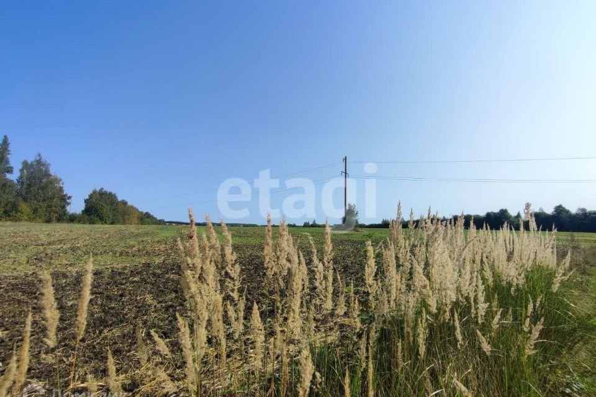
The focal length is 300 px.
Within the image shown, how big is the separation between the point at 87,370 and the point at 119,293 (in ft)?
11.7

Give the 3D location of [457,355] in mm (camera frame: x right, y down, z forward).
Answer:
(1361, 1339, 2594)

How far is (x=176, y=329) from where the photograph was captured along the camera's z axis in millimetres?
4273

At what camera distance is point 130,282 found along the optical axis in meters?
7.13

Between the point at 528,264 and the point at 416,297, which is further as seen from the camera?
the point at 528,264

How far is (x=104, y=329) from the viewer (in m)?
4.29

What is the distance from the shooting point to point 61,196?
193 ft

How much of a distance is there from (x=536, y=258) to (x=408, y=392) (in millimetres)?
5190

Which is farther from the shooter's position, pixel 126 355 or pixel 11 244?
pixel 11 244

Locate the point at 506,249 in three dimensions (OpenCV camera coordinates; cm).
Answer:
(407, 100, 593)

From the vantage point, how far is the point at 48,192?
58219mm

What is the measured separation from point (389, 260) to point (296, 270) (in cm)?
87

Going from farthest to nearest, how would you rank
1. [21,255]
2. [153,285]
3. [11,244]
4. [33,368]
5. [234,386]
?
[11,244]
[21,255]
[153,285]
[33,368]
[234,386]

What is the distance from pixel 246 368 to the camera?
2.96 meters

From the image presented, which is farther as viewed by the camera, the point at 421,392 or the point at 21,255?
the point at 21,255

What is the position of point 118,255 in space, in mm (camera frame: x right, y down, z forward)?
(-6823, 2188, 11609)

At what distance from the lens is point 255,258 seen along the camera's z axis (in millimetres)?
10672

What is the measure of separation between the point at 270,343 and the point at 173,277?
5.22m

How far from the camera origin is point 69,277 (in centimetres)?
800

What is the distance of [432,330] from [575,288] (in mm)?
5221

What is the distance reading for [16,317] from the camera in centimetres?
500

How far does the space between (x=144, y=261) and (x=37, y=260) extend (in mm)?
3719

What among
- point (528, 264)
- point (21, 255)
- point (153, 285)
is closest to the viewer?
point (528, 264)
